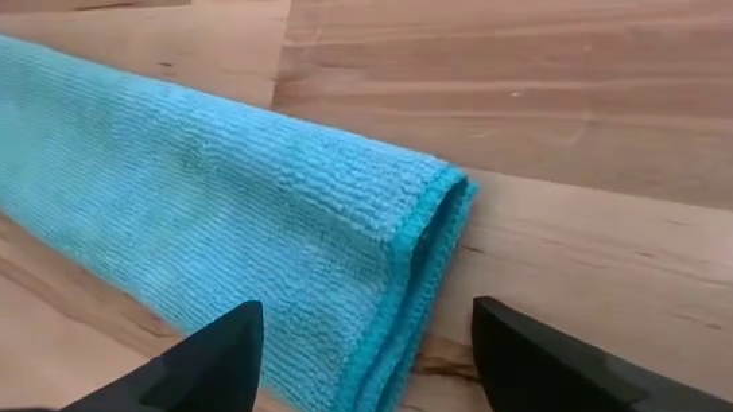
TCP correction for the turquoise towel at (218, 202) - 4.5 cm to the left / 1.9 cm up
the turquoise towel offset from the fingertips along pointing direction - 3.8 cm
